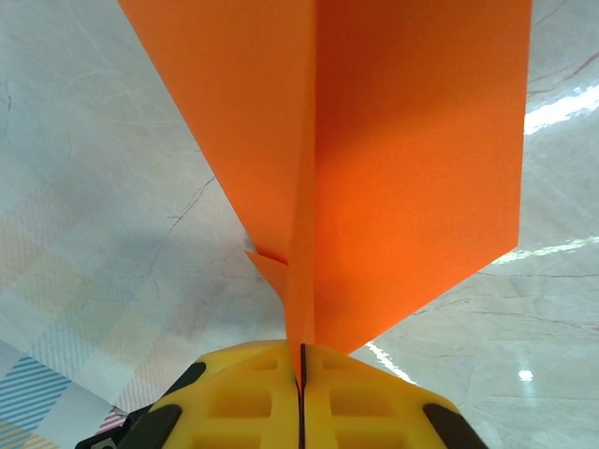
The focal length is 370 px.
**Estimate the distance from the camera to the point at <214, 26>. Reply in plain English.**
The point at <214, 26> appears at a camera distance of 3.7 inches.

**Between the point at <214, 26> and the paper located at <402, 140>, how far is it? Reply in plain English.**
The distance of the paper located at <402, 140> from the point at <214, 26> is about 2.3 inches.

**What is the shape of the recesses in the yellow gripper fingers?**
Roughly rectangular

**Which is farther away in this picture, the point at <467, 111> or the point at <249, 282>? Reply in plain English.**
Ranking the point at <467, 111> and the point at <249, 282> by depth, the farther comes out as the point at <249, 282>.

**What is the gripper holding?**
A folded piece of orange paper

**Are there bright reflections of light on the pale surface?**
Yes, bright reflections are visible on the pale surface.

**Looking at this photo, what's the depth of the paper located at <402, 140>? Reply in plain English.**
Measured from the camera, the paper located at <402, 140> is 3.9 inches away.

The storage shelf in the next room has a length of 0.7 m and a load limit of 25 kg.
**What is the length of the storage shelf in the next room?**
0.7 m

